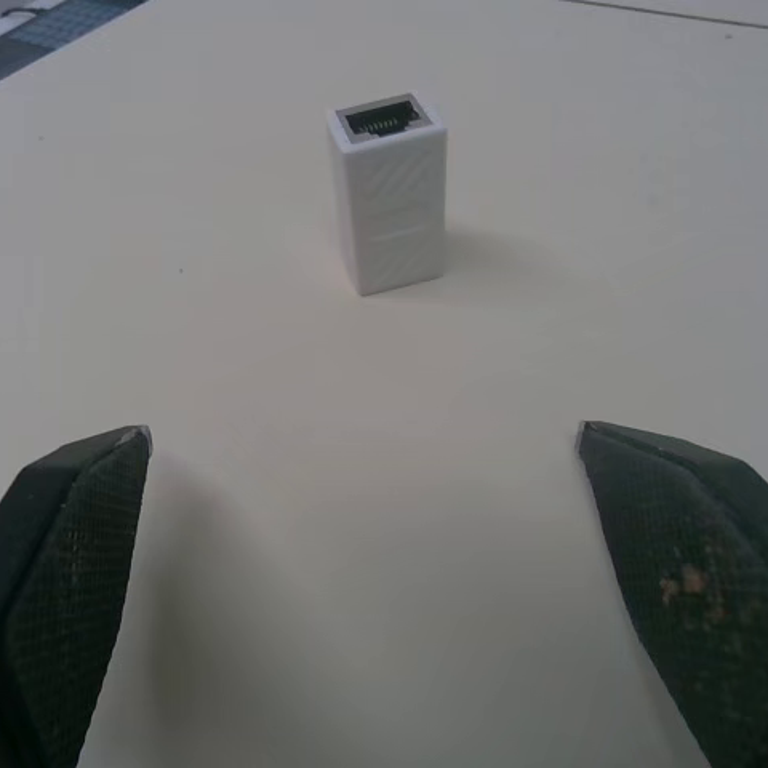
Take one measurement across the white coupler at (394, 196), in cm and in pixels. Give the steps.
Real size ~ 4.1 cm
Edges: (383, 99), (405, 285)
Size in the image = sqrt((405 - 383)**2 + (285 - 99)**2) = 187 px
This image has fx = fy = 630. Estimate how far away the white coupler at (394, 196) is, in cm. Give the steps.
Distance from the camera = focal length * real size / size in the image = 630 * 4.1 / 187 = 13.8 cm
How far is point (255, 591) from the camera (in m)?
0.103
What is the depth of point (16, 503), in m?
0.069
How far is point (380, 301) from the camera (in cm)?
14.8
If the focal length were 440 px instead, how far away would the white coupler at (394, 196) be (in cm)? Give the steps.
Distance from the camera = focal length * real size / size in the image = 440 * 4.1 / 187 = 9.6 cm
